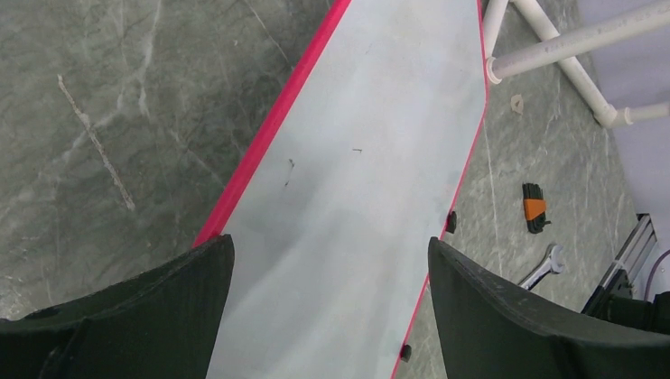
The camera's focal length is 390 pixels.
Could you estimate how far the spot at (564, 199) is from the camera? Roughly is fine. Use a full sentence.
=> In camera coordinates, the spot at (564, 199) has a depth of 645 mm.
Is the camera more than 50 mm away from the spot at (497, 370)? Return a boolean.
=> true
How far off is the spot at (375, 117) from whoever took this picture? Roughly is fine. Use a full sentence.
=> Along the camera's viewing axis, the spot at (375, 117) is 247 mm out.
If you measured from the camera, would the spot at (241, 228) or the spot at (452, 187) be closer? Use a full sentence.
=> When the spot at (241, 228) and the spot at (452, 187) are compared by distance to the camera, the closer is the spot at (241, 228).
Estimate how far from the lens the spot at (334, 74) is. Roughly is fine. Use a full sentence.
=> The distance between the lens and the spot at (334, 74) is 198 mm.
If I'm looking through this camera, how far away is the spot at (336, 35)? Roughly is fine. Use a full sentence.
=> From the look of it, the spot at (336, 35) is 194 mm from the camera.
